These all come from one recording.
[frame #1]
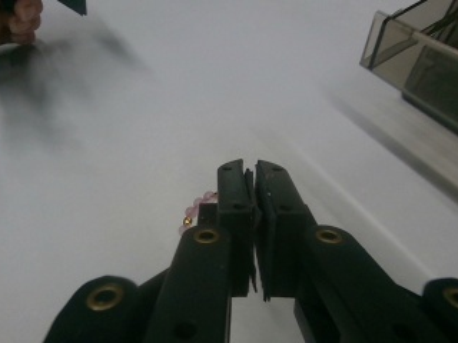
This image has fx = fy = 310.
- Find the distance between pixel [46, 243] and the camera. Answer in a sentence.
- The distance between the lens and pixel [46, 243] is 18.7 cm.
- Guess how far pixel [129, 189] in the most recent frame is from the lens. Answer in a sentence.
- Pixel [129, 189] in the most recent frame appears at a camera distance of 20.8 cm.
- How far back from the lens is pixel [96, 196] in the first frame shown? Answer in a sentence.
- From where the picture was taken, pixel [96, 196] in the first frame shown is about 20.6 cm away.
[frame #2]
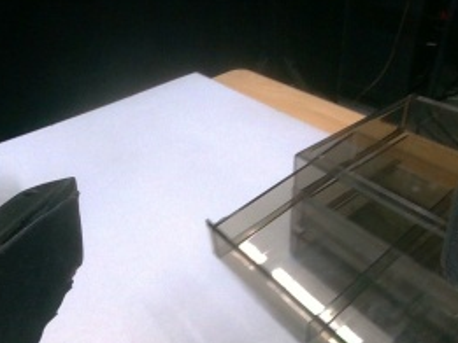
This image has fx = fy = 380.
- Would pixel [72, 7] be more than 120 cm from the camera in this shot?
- No
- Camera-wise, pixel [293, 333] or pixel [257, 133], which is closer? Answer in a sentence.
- Of pixel [293, 333] and pixel [257, 133], the one in front from the camera's view is pixel [293, 333].
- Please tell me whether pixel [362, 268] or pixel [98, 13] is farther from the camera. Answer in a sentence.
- For pixel [362, 268] versus pixel [98, 13], the deeper object is pixel [98, 13].
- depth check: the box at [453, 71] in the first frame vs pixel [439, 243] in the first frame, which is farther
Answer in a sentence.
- Comparing pixel [439, 243] in the first frame and the box at [453, 71] in the first frame, the more distant object is pixel [439, 243] in the first frame.
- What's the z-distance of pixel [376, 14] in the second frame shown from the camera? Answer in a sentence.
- Judging by eye, pixel [376, 14] in the second frame shown is 145.3 cm from the camera.
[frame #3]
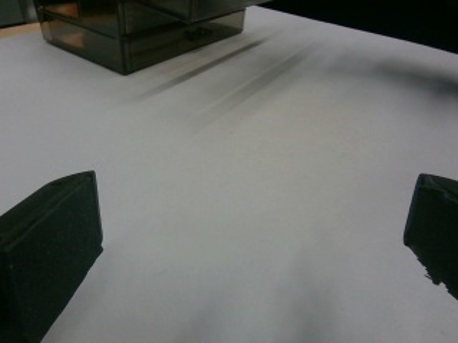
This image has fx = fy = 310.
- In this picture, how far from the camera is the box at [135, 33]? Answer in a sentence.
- Along the camera's viewing axis, the box at [135, 33] is 29.5 cm out.
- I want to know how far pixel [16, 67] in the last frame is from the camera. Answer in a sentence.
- Pixel [16, 67] in the last frame appears at a camera distance of 30.0 cm.
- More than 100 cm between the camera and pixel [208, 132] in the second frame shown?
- No
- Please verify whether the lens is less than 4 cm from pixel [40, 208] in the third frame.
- No
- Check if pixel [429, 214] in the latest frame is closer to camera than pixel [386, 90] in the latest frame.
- Yes
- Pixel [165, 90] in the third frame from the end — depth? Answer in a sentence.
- Seen from the camera, pixel [165, 90] in the third frame from the end lies at a depth of 26.5 cm.
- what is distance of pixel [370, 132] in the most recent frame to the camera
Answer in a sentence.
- The z-distance from the camera to pixel [370, 132] in the most recent frame is 27.4 cm.
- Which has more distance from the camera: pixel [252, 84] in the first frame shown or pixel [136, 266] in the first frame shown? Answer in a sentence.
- For pixel [136, 266] in the first frame shown versus pixel [252, 84] in the first frame shown, the deeper object is pixel [252, 84] in the first frame shown.
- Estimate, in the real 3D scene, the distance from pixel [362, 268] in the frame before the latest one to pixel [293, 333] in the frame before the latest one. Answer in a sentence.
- distance from pixel [362, 268] in the frame before the latest one to pixel [293, 333] in the frame before the latest one is roughly 6.8 cm
